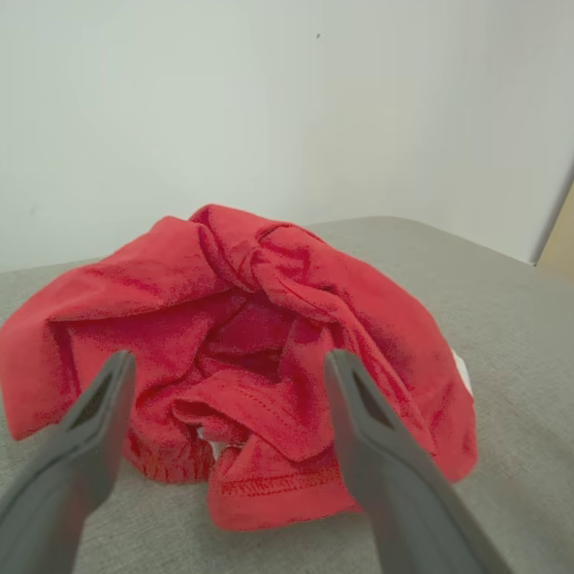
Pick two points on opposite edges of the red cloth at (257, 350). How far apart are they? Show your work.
True size ≈ 11.9 cm
Endpoints: (201, 480), (308, 233)
Size in the image = √((308 - 201)² + (480 - 233)²) = 269 px
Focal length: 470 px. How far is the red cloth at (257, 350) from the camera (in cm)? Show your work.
Distance from the camera = focal length × true size / size in the image = 470 × 11.9 / 269 = 20.8 cm
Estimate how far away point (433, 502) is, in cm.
7.0
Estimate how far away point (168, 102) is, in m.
0.558
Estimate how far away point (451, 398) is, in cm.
21.5
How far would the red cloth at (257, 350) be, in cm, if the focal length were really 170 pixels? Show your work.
Distance from the camera = focal length × true size / size in the image = 170 × 11.9 / 269 = 7.5 cm
